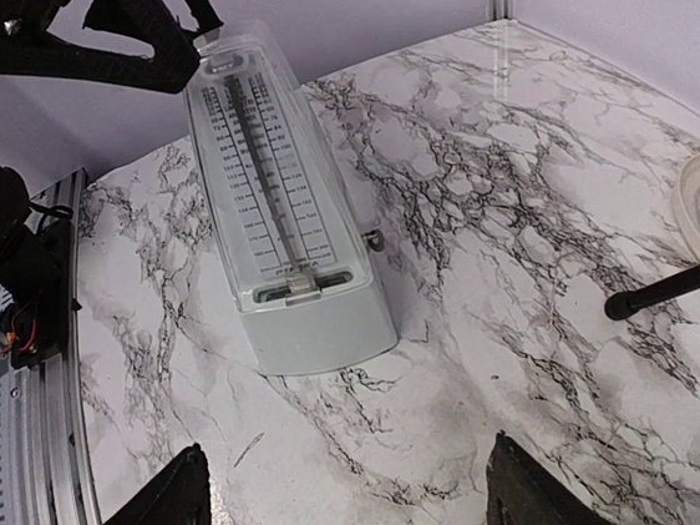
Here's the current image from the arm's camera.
Is point (376, 240) or is point (501, 513) the farther one from the camera?
Point (376, 240), I'd say.

farther from camera: point (34, 338) than point (293, 31)? Reply YES or NO.
NO

is point (298, 74) further away than 10 inches from cam
Reply YES or NO.
YES

How far back from the lens is point (378, 192)?
That's 14.8 inches.

What's the depth to point (586, 175)?
Roughly 13.7 inches from the viewpoint.

need distance point (586, 175) to point (293, 31)
I get 16.8 inches.

I need the actual distance from point (378, 192) to point (298, 74), not the on-screen one.
About 12.4 inches apart.

